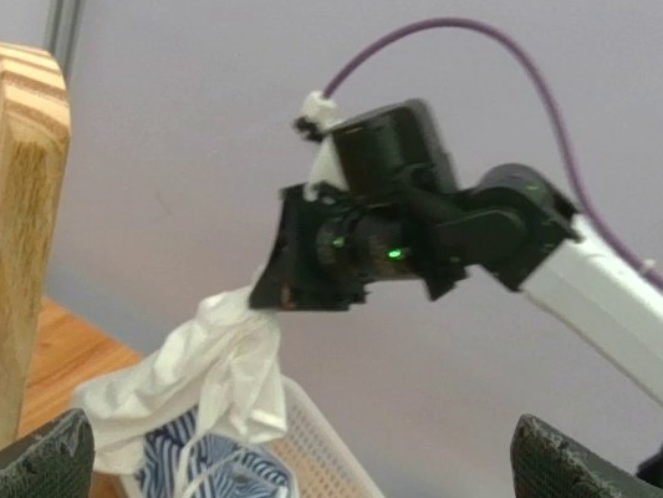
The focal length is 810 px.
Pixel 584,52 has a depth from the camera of 829 millimeters.
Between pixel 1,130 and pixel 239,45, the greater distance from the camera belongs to pixel 239,45.
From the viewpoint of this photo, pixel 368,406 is 1022 millimeters away.
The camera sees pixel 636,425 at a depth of 886 millimeters.
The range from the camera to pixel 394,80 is 917 millimeters.
